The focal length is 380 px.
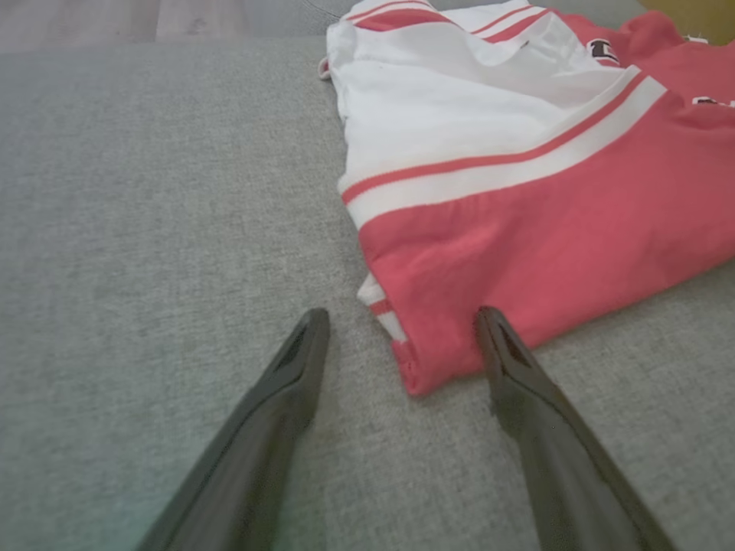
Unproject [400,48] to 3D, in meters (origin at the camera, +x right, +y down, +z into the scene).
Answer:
(0.015, -0.102, 0.170)

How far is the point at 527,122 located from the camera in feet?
0.461

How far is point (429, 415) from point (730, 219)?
0.122m

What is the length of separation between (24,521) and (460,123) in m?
0.162

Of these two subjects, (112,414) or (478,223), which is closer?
(112,414)

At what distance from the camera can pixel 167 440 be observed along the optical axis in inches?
3.30

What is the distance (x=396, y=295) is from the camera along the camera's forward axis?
97mm

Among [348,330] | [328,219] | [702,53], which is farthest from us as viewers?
[702,53]

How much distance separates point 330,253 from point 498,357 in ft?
0.192

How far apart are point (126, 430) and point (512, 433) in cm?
8.6

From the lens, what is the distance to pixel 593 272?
0.106 metres

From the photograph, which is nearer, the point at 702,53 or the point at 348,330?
the point at 348,330

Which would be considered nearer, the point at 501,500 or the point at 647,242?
the point at 501,500

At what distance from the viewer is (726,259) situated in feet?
0.361

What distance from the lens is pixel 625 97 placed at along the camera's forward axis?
141 mm

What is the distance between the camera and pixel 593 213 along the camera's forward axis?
11.7 centimetres

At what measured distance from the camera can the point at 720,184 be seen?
12.5cm

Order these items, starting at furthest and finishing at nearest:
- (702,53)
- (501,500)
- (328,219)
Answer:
(702,53)
(328,219)
(501,500)

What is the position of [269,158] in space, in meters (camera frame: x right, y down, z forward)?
(-0.036, -0.043, 0.144)

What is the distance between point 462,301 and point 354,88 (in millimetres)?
112

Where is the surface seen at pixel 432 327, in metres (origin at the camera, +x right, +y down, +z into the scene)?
(0.017, 0.013, 0.096)

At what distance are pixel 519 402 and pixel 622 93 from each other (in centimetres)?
13.9

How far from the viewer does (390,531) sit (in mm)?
74
